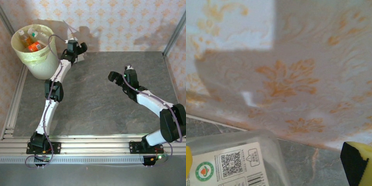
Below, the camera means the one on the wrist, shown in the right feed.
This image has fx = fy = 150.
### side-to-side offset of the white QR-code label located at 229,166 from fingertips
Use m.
0.027 meters left or so.

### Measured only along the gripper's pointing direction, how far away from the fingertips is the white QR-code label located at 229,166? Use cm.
Approx. 1.1 centimeters.

